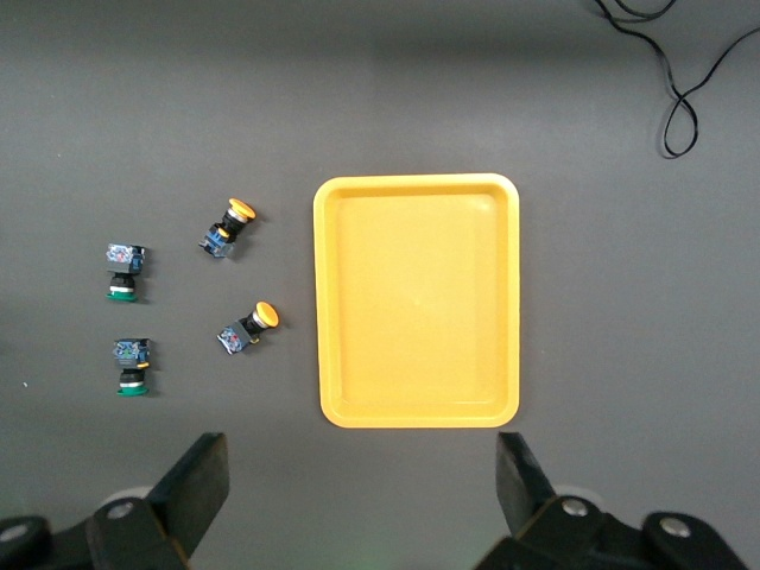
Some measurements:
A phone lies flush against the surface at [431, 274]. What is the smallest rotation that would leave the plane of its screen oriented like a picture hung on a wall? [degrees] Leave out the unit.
90

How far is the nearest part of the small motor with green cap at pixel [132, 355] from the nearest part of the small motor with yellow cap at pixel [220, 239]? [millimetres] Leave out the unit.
162

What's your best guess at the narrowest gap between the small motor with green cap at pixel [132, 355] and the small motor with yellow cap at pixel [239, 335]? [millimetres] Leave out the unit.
111

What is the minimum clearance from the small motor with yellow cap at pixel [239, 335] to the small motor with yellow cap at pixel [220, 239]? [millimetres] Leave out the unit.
78

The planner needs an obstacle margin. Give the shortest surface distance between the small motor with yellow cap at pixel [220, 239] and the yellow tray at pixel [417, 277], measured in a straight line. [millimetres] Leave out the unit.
87

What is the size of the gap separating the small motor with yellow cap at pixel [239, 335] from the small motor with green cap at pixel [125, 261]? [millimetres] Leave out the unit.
133

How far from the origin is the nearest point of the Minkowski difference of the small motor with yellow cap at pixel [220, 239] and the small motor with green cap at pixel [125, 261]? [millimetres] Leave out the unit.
92

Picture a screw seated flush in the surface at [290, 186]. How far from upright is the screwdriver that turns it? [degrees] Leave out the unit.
0

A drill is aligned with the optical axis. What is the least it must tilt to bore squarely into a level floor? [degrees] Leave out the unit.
6

